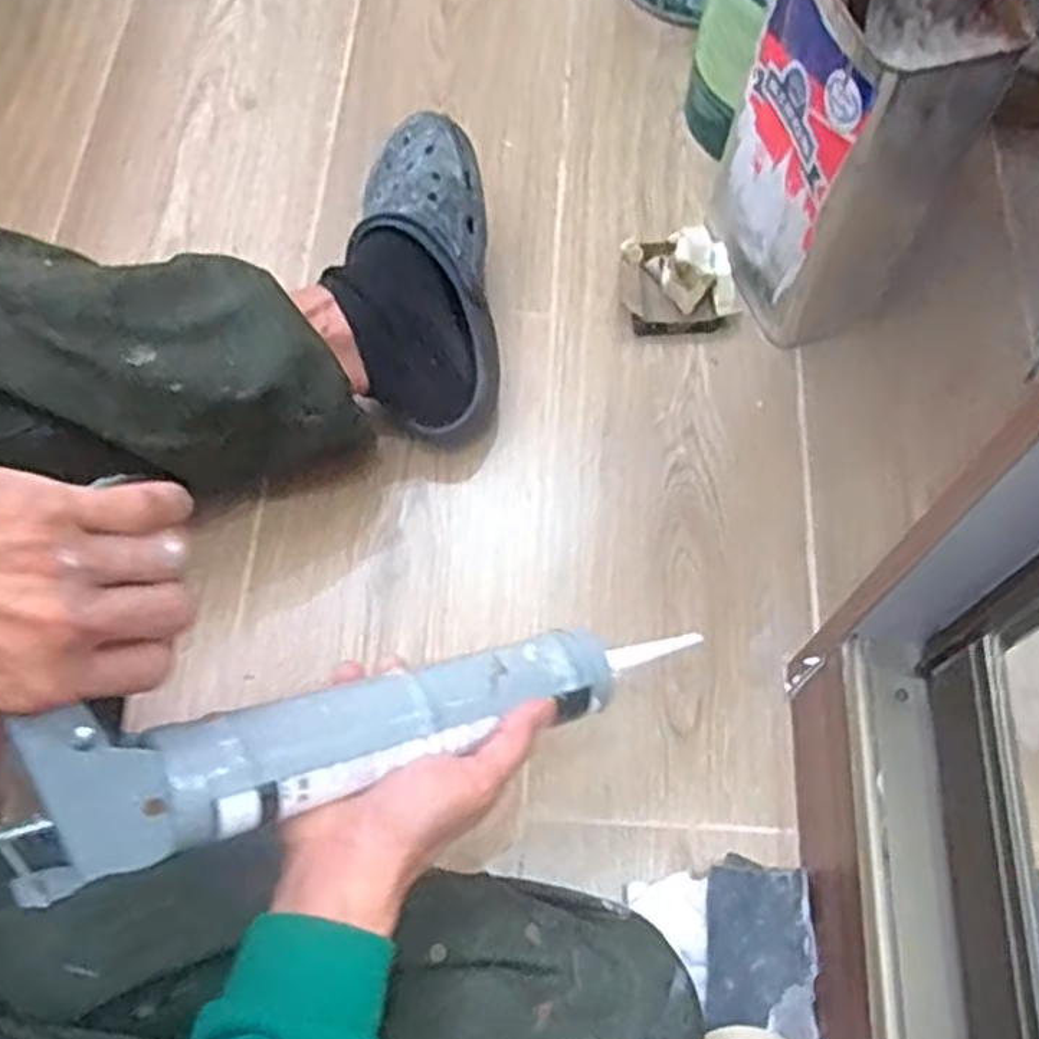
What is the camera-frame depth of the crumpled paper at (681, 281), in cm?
73.4
